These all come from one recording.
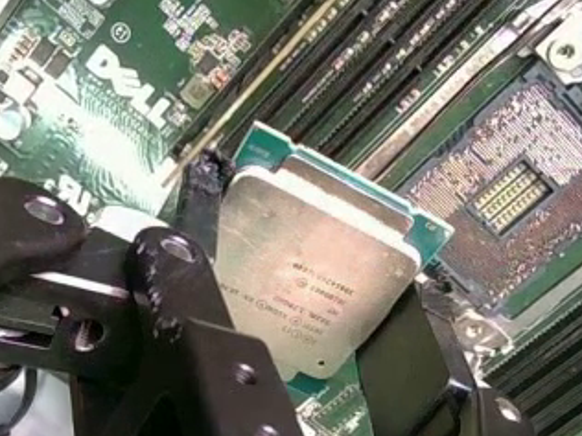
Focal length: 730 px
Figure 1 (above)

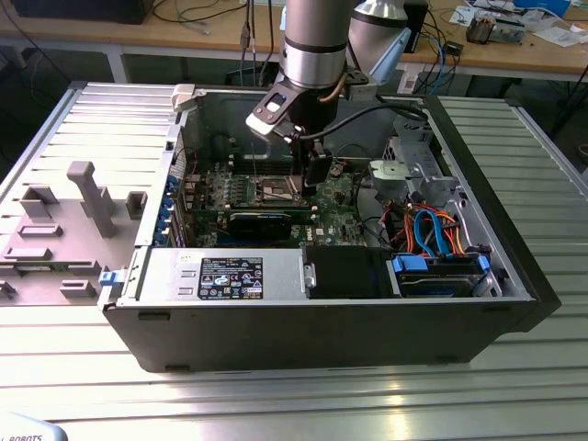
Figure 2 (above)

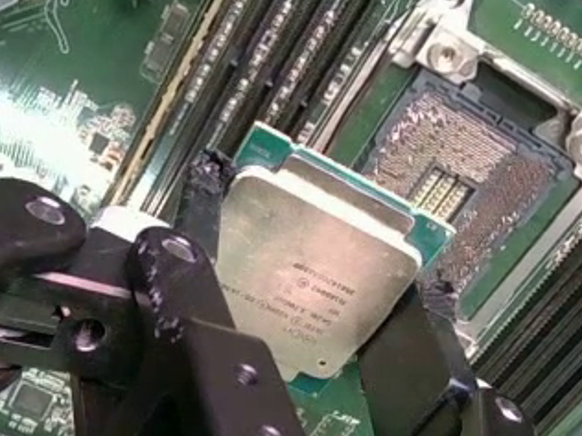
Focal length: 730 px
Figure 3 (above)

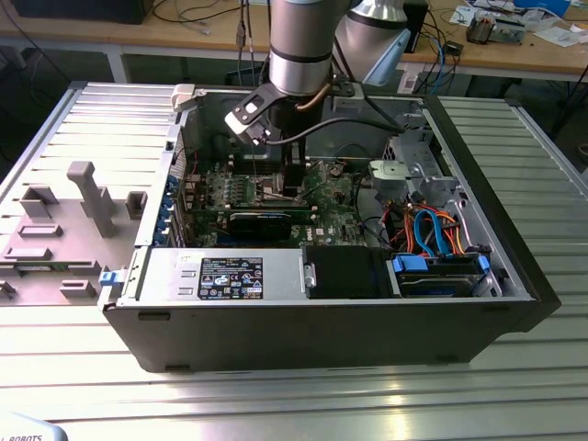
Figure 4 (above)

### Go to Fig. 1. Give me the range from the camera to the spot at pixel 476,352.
228 millimetres

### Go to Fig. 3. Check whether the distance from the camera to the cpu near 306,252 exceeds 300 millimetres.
no

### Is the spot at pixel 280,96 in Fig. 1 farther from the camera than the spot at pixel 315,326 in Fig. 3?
yes

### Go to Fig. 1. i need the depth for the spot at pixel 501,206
216 millimetres

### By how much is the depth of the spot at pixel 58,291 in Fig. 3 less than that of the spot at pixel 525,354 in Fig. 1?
133 millimetres

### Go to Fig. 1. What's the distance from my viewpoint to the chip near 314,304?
150 millimetres

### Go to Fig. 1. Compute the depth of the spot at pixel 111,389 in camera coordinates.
110 millimetres

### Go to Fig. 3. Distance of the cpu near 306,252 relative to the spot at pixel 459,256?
79 millimetres

